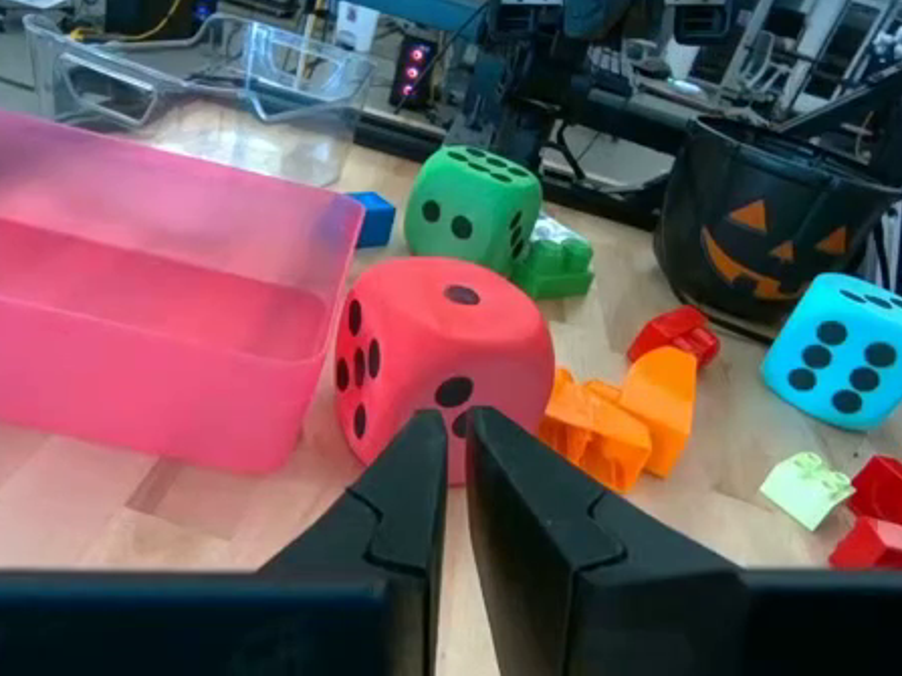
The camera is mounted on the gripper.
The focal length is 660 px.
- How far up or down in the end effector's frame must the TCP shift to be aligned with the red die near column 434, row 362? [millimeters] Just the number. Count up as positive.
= -48
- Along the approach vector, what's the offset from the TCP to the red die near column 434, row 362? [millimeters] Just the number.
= 139
